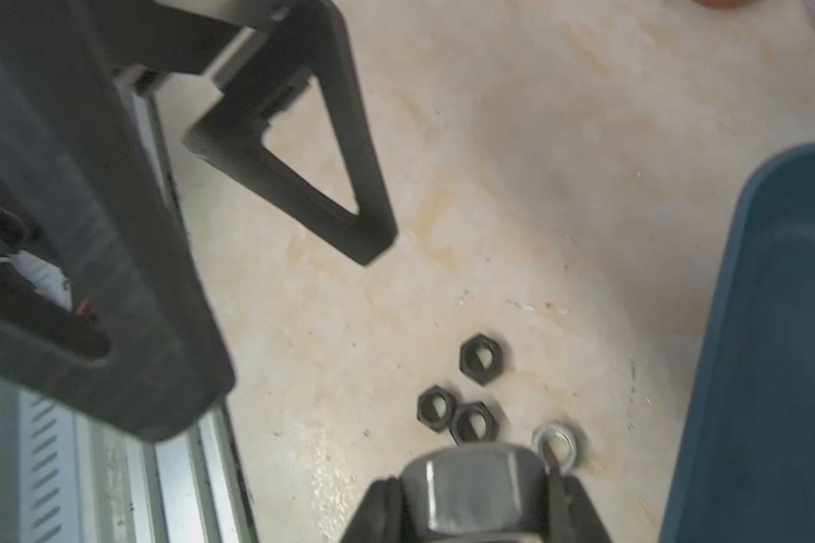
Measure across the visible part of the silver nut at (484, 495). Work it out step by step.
Real size ≈ 2.2 cm
Opposite edges: (408, 510), (544, 485)
Size in the image = sqrt((544 - 408)^2 + (510 - 485)^2) = 138 px
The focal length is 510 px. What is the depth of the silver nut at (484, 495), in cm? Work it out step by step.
Distance = focal length * real size / size in the image = 510 * 2.2 / 138 = 8.1 cm
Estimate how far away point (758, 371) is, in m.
0.27
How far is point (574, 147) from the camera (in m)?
0.36
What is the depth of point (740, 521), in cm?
23.8
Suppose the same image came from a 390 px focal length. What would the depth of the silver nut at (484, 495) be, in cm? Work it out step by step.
Distance = focal length * real size / size in the image = 390 * 2.2 / 138 = 6.2 cm
